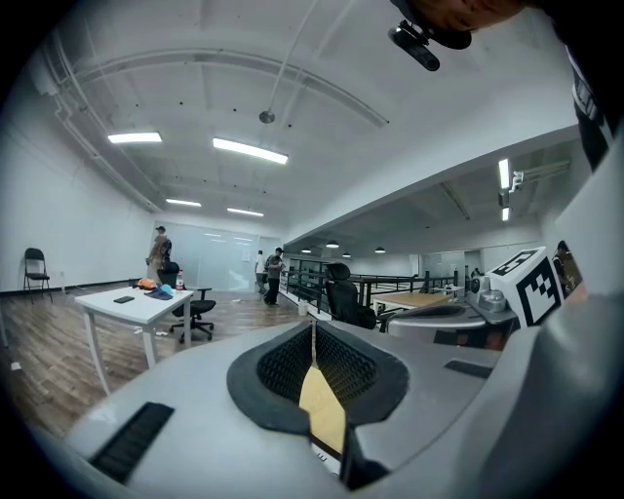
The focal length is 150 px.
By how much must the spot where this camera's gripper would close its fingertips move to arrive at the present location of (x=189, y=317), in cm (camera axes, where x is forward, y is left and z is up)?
(103.1, 123.7, -62.6)

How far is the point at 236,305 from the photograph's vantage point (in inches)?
135.83

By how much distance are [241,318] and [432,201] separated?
6.391 meters

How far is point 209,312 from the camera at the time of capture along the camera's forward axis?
260.8cm

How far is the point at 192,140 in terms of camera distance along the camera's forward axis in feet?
7.658

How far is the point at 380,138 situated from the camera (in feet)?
6.374

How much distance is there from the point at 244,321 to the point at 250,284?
3.022 meters

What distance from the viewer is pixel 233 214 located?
5432mm

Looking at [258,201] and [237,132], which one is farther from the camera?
[258,201]

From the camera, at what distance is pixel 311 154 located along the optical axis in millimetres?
3043

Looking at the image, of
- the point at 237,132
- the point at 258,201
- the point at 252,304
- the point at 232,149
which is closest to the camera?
the point at 232,149

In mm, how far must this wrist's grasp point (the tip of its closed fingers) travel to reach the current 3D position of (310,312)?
3490

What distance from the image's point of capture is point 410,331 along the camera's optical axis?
0.432 ft

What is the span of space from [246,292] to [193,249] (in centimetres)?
258.3

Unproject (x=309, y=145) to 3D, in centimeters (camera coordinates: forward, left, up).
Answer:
(278.6, 7.5, 222.5)

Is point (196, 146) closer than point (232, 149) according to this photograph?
No

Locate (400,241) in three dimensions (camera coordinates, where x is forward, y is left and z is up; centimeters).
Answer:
(632.3, -407.7, 37.6)

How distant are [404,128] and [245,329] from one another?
395.1 centimetres

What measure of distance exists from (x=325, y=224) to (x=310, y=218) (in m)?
0.855

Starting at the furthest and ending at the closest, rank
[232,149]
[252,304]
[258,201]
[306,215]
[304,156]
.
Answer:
[258,201] > [306,215] > [252,304] > [304,156] > [232,149]

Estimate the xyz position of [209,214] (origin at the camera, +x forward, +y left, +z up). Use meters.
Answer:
(5.006, 4.059, 1.346)

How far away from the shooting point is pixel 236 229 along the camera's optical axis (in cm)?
542.4

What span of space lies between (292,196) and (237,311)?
161.75 inches

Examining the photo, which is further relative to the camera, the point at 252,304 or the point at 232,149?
the point at 252,304

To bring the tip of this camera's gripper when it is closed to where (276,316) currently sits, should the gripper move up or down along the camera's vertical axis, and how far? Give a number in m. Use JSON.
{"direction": "down", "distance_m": 1.431}

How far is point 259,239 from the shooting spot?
5.778 meters

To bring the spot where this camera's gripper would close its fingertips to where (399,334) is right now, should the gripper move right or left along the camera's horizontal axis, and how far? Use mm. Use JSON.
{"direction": "right", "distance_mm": 88}
